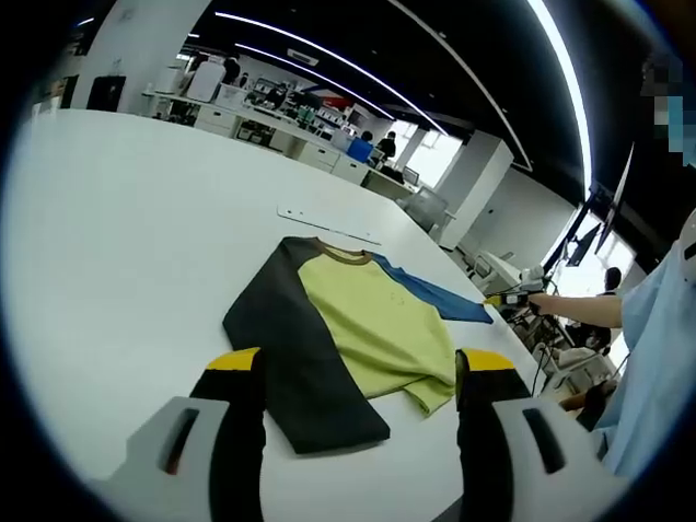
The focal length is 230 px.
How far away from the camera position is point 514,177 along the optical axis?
3964 mm

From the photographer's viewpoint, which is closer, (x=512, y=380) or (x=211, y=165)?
(x=512, y=380)

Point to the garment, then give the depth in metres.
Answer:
[358,326], 0.302 metres

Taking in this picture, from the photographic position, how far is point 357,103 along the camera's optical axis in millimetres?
5675

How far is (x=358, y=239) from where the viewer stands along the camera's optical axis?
0.593 meters

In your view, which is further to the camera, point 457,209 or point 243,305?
point 457,209

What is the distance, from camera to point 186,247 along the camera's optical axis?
0.266 metres

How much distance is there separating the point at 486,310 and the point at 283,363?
0.674 m

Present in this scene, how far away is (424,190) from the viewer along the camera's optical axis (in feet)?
9.660

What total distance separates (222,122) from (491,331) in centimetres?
238.6

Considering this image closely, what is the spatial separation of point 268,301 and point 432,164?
5894mm

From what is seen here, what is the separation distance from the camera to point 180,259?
0.245 m

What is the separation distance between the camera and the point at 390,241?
0.692 meters

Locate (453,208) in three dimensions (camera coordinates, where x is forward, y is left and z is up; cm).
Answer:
(403.6, -202.9, 100.6)

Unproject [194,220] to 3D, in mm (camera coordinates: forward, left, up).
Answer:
(318, 257, 65)

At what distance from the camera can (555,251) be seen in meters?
0.698

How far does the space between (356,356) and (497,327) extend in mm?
546

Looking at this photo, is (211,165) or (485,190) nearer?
(211,165)

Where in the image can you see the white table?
(128, 239)
